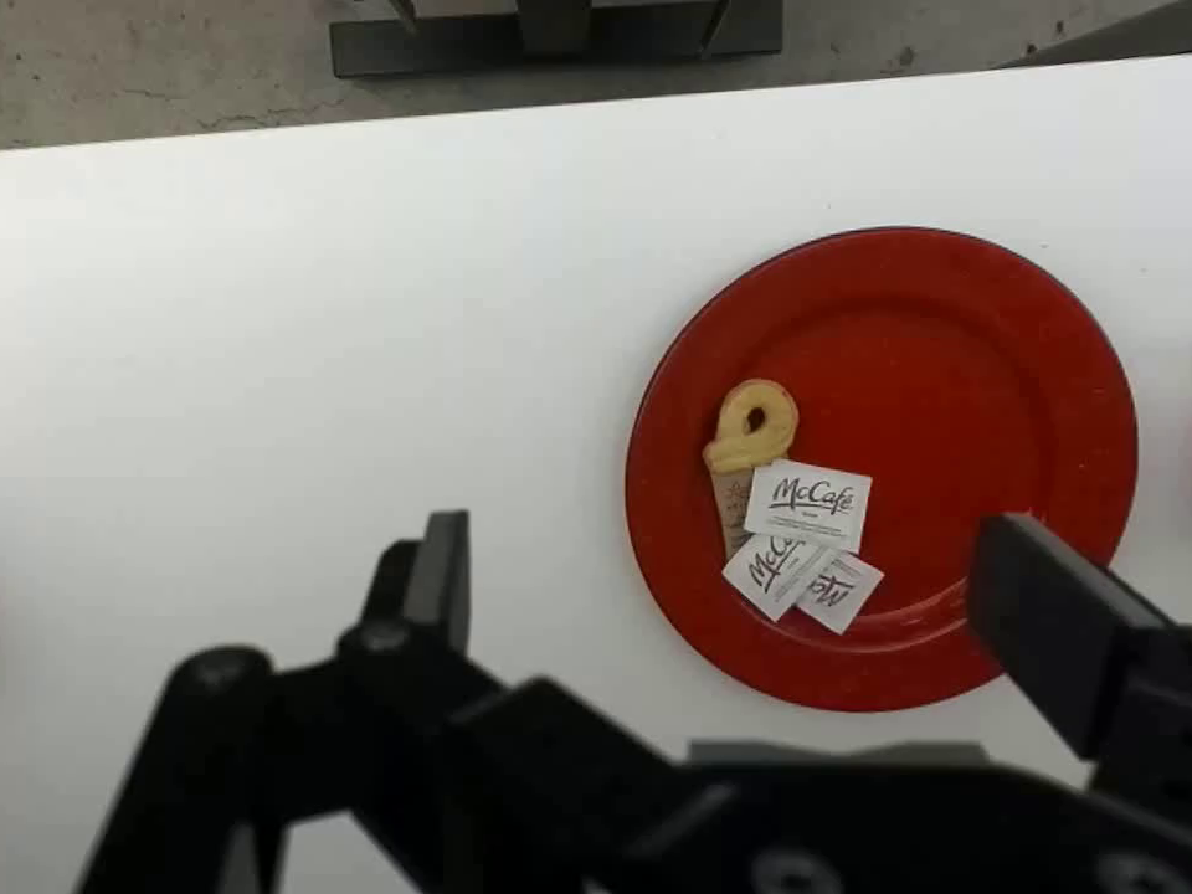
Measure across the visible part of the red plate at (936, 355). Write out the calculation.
Real size ≈ 26.3 cm
Edge pixels: (696, 648), (1055, 281)
Apparent size = √((1055 − 696)² + (648 − 281)²) = 513 px
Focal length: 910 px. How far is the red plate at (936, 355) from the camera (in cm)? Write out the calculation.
Distance from the camera = focal length × real size ÷ apparent size = 910 × 26.3 ÷ 513 = 46.7 cm
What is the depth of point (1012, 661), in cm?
14.8
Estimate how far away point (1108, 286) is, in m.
0.468
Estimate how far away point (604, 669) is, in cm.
52.5
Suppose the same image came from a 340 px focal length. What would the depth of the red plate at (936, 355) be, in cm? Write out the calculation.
Distance from the camera = focal length × real size ÷ apparent size = 340 × 26.3 ÷ 513 = 17.4 cm
